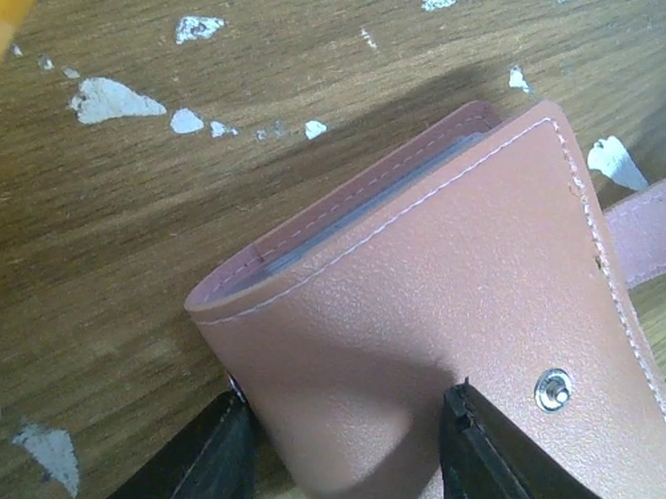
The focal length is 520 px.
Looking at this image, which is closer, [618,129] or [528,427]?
[528,427]

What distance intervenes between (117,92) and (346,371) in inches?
2.31

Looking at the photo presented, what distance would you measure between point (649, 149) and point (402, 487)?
10.5 centimetres

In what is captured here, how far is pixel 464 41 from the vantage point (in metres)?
0.11

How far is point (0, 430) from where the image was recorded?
0.276ft

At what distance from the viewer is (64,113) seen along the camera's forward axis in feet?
0.27

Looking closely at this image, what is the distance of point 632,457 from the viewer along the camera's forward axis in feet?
0.37

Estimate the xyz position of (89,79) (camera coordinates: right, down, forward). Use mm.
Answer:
(-39, -27, 83)

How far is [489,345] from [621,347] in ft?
0.12

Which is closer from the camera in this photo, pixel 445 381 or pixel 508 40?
pixel 445 381

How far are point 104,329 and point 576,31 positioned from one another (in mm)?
119

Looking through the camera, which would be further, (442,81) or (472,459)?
(442,81)

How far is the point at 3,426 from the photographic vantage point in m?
0.08

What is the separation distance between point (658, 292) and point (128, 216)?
0.13 metres

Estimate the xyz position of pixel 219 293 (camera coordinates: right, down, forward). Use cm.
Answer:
(-1.9, 0.7, 8.8)

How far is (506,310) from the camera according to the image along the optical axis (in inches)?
3.75

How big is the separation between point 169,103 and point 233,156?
0.01m

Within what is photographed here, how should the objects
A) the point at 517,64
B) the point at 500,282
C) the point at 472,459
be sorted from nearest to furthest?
the point at 472,459
the point at 500,282
the point at 517,64

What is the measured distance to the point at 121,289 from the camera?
88 mm

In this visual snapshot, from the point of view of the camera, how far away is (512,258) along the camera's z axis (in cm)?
9.4

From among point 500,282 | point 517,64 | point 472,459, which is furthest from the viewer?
point 517,64

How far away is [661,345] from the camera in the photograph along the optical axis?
0.467 feet

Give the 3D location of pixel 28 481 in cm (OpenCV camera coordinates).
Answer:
(-5.0, 3.8, 8.6)
